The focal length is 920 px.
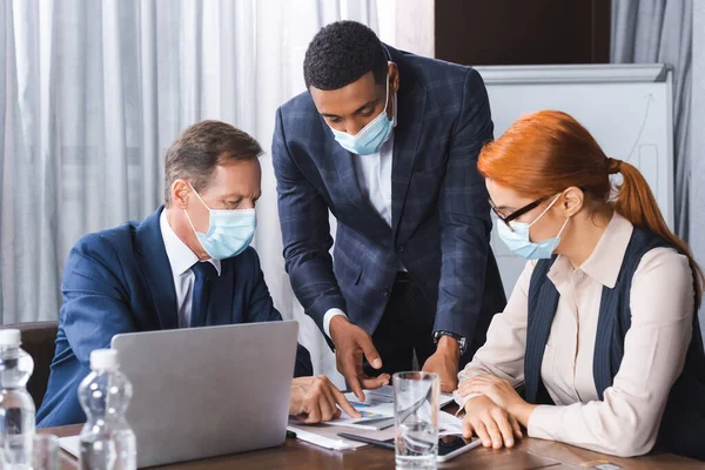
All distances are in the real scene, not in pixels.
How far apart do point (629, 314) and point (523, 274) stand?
1.10ft

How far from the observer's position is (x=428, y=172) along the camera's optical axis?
7.74 ft

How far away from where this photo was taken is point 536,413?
1625 mm

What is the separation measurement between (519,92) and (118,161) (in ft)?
4.82

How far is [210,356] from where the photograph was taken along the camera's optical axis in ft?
4.51

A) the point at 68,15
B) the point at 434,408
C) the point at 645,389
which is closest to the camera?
the point at 434,408

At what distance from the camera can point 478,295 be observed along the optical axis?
7.49 feet

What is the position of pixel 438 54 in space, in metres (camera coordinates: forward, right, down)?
(3.52, 0.33, -0.69)

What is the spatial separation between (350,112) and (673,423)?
95cm

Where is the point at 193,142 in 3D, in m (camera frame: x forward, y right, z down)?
(2.02, -0.35, -0.20)

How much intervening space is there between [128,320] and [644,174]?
7.32 ft

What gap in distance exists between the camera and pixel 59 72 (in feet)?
10.1

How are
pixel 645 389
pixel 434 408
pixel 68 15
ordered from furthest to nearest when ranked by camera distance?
pixel 68 15
pixel 645 389
pixel 434 408

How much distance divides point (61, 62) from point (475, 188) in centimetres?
155

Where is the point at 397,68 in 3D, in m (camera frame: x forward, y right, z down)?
(2.31, 0.11, -0.42)

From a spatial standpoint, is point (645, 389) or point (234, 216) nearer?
point (645, 389)

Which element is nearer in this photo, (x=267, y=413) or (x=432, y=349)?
(x=267, y=413)

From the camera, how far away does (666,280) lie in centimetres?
171

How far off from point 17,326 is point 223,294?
1.69 feet

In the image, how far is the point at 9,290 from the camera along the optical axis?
9.84 feet

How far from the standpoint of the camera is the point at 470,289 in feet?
7.43

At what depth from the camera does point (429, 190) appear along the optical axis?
2375mm

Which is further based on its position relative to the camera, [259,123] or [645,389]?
[259,123]
